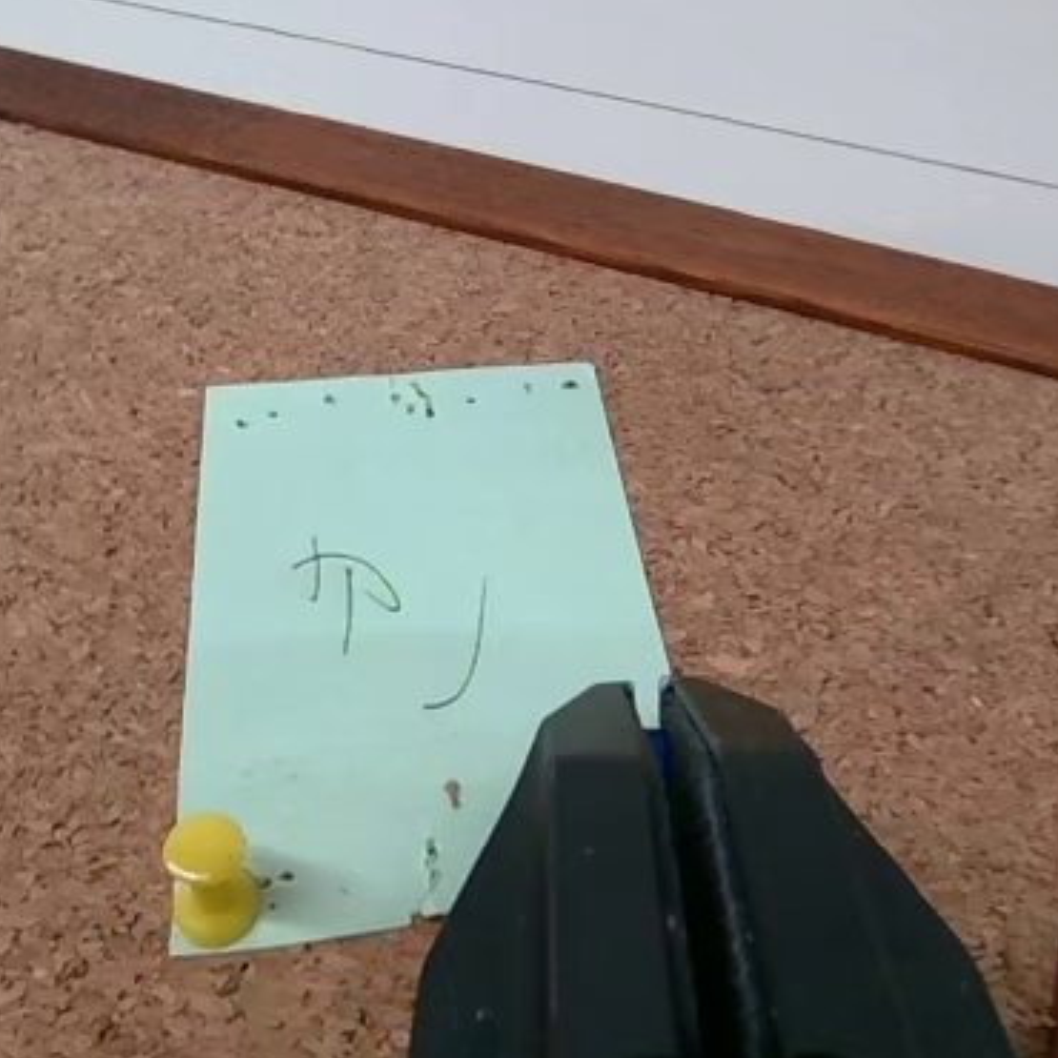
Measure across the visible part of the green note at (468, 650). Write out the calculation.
Actual size ~ 5.1 cm
Opposite edges: (187, 671), (660, 637)
Size in the image = sqrt((660 - 187)**2 + (671 - 637)**2) = 474 px
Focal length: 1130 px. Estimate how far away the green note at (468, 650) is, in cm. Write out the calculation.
Depth = focal length * actual size / size in the image = 1130 * 5.1 / 474 = 12.2 cm
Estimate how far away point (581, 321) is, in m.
0.158
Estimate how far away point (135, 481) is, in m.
0.136
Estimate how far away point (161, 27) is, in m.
0.236
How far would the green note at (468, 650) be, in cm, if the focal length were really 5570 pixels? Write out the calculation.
Depth = focal length * actual size / size in the image = 5570 * 5.1 / 474 = 59.9 cm
